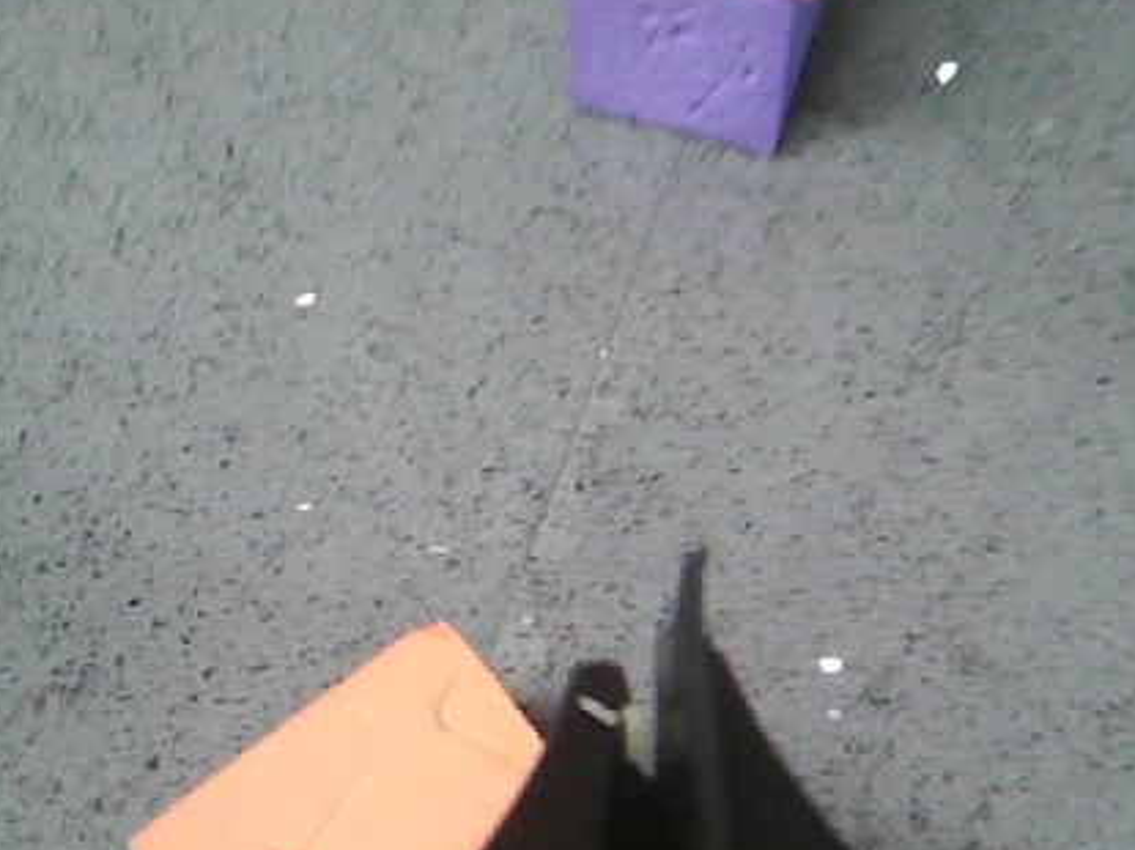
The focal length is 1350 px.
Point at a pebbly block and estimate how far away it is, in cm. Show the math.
Location: (681, 47)
Opposite edges: (572, 19), (798, 76)
Size in the image = √((798 - 572)² + (76 - 19)²) = 233 px
Physical size ≈ 6.1 cm
Distance from the camera = focal length · physical size / size in the image = 1350 · 6.1 / 233 = 35.3 cm
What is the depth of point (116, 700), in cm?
29.6
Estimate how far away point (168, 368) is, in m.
0.339
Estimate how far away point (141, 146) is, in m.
0.376
